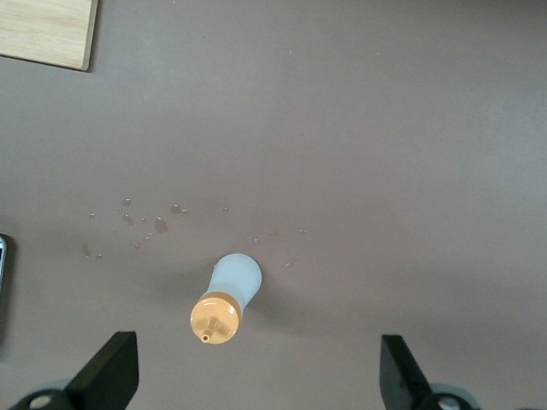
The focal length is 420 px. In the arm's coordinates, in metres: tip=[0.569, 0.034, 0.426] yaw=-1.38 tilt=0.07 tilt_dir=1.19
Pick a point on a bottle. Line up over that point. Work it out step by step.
Bottle: pixel (236, 281)
Going straight down, the gripper lands at: (296, 210)
Error right in the image ≈ -0.073 m
Error up in the image ≈ -0.079 m
Image right, in the arm's axes = (cos(yaw), sin(yaw)) = (cos(-1.38), sin(-1.38)) = (0.190, -0.982)
Image up, in the arm's axes = (-sin(yaw), cos(yaw)) = (0.982, 0.190)
Move = error right × image right + error up × image up = -0.073 × (0.190, -0.982) + (-0.079) × (0.982, 0.190) = (-0.091, 0.057) m
Target = tip + move = (0.569, 0.034) + (-0.091, 0.057) = (0.478, 0.091) m
Length of the move = √((-0.091)² + 0.057²) = 0.107 m
Lined up already (within 0.02 m)? 0.107 ≥ 0.02, so no
